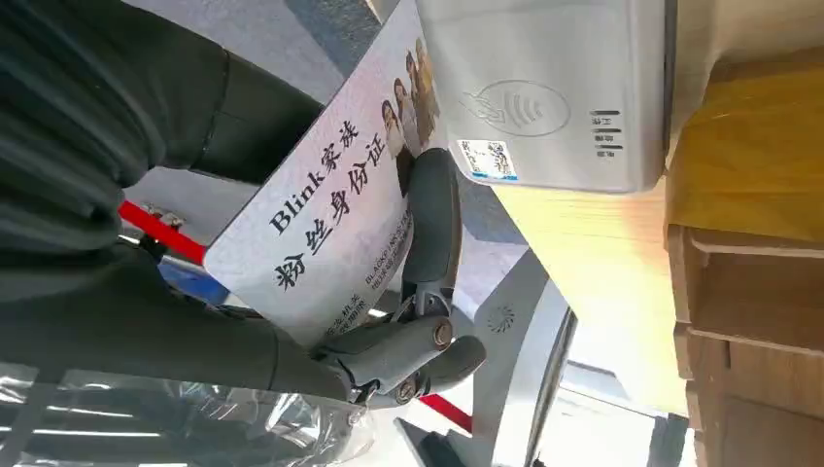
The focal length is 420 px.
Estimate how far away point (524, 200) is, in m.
0.26
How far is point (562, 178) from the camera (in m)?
0.17
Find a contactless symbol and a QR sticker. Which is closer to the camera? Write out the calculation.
Contactless symbol: at (522, 107), depth ≈ 15.1 cm
QR sticker: at (488, 156), depth ≈ 18.3 cm
Compare the depths: 15.1 < 18.3
Answer: contactless symbol
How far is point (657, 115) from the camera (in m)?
0.14
